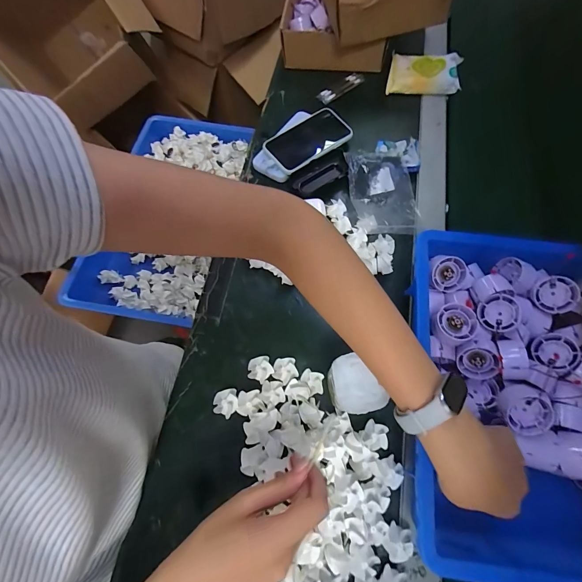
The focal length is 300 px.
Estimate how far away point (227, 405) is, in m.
0.38
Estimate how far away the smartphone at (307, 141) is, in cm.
53.2
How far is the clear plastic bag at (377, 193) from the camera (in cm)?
49.8
